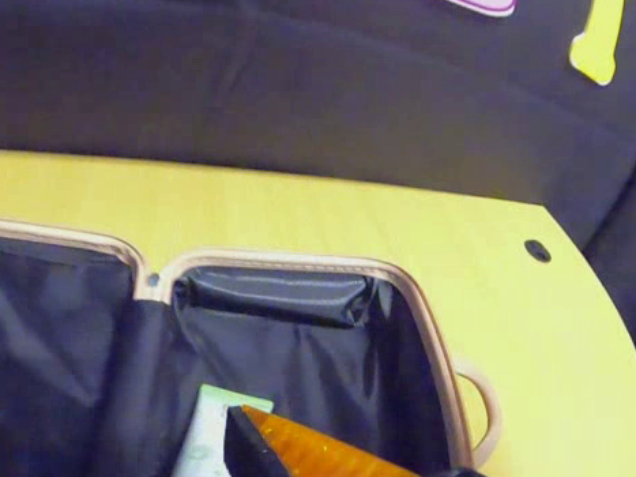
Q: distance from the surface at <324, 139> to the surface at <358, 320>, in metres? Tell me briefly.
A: I'd say 0.271 m.
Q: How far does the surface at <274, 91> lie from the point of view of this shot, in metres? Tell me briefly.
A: Depth: 0.474 m.
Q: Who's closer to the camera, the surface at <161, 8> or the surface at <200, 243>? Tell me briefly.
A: The surface at <161, 8> sits closer.
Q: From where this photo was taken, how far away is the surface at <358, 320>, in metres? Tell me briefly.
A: Approximately 0.419 m.
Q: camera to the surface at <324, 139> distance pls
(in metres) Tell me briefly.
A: Somewhere near 0.561 m.
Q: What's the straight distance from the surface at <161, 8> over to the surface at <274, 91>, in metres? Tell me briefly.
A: Best guess: 0.168 m.
